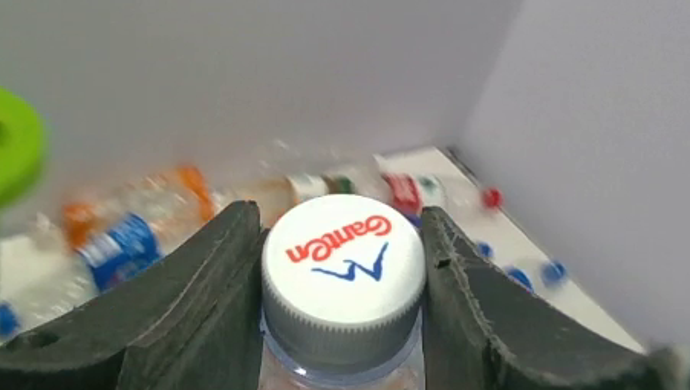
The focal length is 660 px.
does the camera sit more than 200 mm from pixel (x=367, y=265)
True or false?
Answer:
false
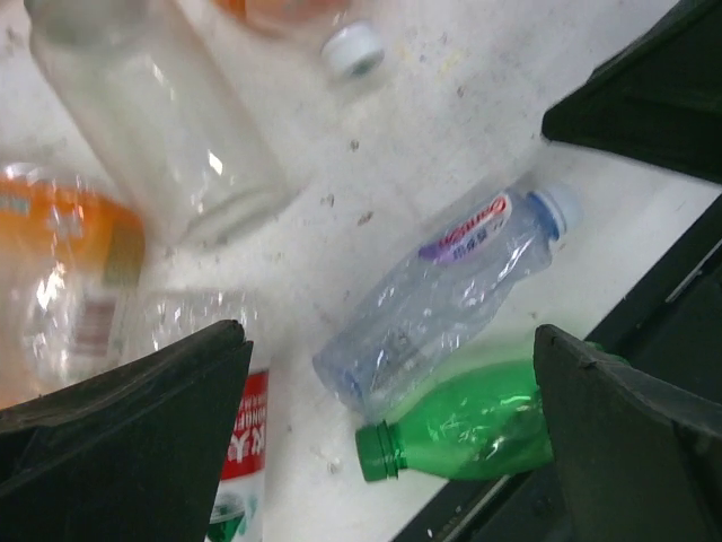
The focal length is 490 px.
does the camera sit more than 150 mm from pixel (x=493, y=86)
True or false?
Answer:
true
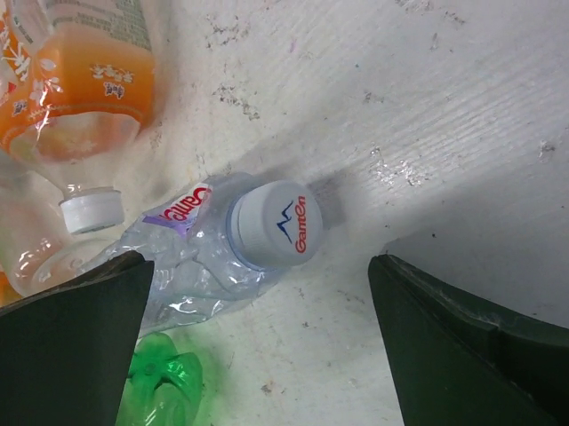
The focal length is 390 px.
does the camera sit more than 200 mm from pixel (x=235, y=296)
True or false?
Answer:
false
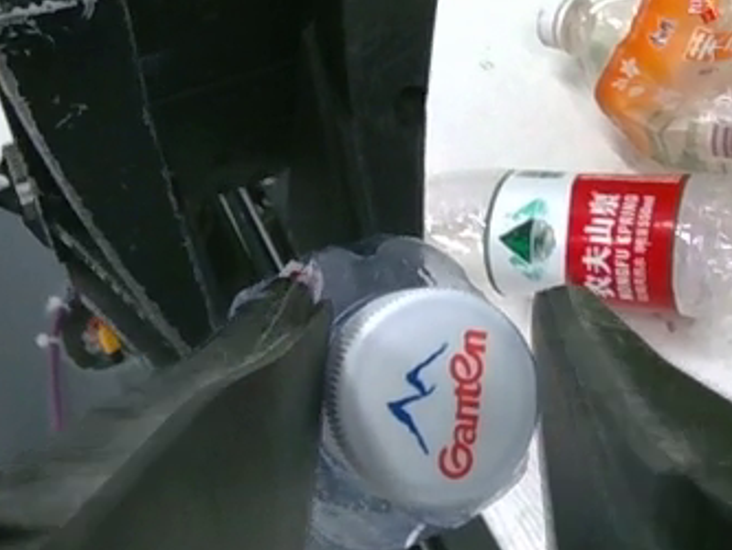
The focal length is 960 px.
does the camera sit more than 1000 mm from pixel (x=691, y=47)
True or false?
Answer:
false
